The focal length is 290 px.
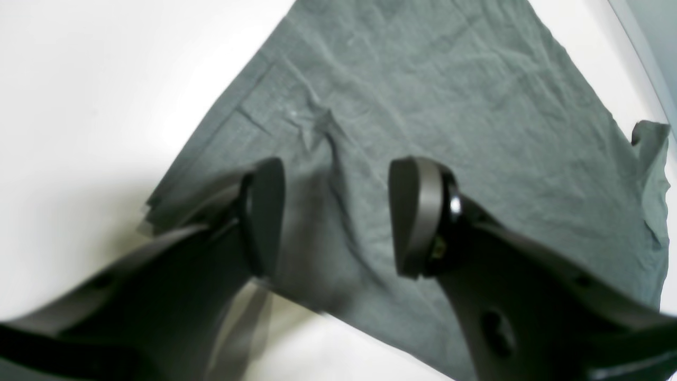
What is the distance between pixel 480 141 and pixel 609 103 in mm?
237

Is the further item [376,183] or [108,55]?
[376,183]

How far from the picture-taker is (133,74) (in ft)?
0.502

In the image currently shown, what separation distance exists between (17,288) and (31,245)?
0.021m

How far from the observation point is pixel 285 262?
0.598 feet

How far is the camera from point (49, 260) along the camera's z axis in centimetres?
13.7

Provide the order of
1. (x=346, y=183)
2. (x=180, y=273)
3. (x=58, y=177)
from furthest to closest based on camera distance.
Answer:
(x=346, y=183) > (x=58, y=177) > (x=180, y=273)

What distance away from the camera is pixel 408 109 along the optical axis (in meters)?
0.229

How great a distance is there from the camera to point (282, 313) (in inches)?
7.20

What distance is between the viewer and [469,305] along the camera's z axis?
8.0 cm

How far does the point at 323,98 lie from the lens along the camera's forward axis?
0.197 m

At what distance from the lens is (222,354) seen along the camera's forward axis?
6.62 inches

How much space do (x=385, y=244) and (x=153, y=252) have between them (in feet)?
0.569

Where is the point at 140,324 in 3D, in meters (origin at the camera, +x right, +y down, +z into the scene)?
(-0.038, 0.024, 0.053)

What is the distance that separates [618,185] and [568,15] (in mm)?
219

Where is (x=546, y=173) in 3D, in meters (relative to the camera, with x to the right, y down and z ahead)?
(0.214, -0.021, 0.302)

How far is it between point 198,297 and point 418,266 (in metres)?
0.064

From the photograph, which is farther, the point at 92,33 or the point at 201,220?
the point at 92,33

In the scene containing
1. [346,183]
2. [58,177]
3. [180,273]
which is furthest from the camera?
[346,183]

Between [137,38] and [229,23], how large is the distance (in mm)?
50

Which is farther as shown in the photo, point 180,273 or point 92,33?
point 92,33

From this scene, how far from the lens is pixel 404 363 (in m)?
0.224

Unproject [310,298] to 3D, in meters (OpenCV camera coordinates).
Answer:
(-0.023, 0.069, 0.190)
